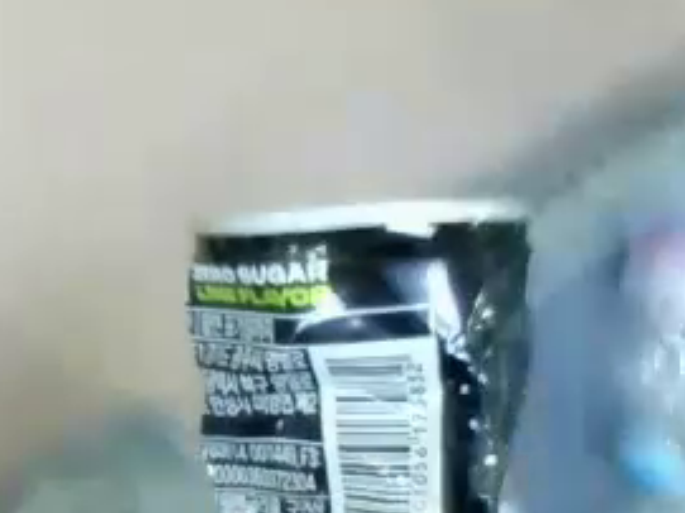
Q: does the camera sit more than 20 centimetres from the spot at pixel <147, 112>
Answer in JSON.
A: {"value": true}
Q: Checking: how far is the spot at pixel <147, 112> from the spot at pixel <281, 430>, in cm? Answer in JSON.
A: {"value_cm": 27.4}
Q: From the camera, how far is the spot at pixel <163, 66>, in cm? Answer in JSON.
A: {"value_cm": 37.1}
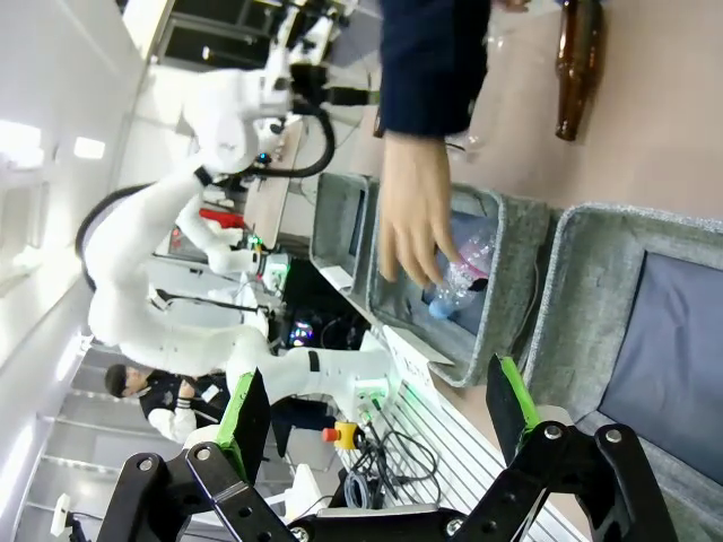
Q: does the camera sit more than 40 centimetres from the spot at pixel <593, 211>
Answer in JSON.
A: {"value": false}
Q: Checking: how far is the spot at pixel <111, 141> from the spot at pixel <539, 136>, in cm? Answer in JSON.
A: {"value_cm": 525.8}
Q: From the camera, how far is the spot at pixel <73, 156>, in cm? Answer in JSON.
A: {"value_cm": 326.7}
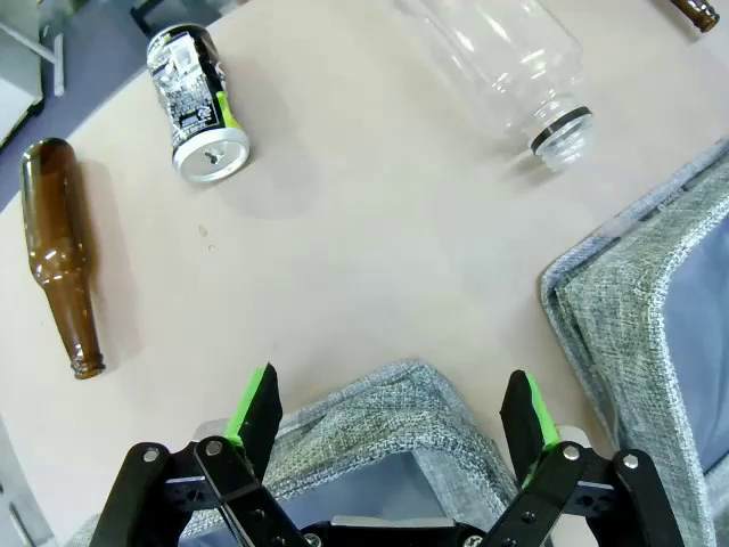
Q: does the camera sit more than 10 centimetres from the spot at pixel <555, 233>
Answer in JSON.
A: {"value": true}
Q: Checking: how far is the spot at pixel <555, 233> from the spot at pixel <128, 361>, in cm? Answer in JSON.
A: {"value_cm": 30.6}
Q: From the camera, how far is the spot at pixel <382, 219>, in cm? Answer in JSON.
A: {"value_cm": 24.8}
